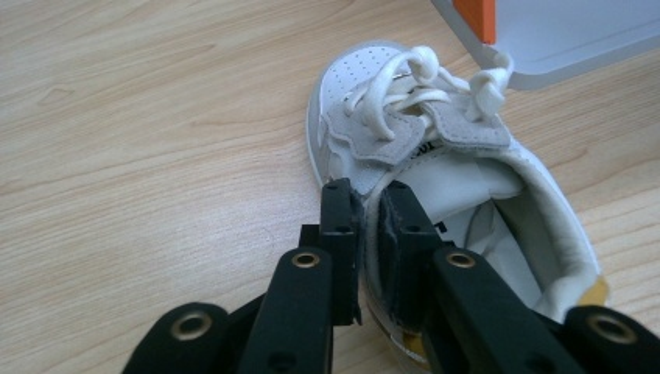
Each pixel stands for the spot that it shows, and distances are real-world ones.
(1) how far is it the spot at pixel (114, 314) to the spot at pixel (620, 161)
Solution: 255 mm.
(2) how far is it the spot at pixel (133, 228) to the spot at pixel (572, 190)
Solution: 219 mm.
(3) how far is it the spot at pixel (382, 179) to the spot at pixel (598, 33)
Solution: 189 mm.
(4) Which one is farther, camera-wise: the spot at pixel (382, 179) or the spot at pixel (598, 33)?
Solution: The spot at pixel (598, 33).
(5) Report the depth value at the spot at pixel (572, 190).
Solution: 163 mm.
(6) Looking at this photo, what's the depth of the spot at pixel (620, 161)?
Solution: 168 mm.
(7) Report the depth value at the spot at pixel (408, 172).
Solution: 105 mm.
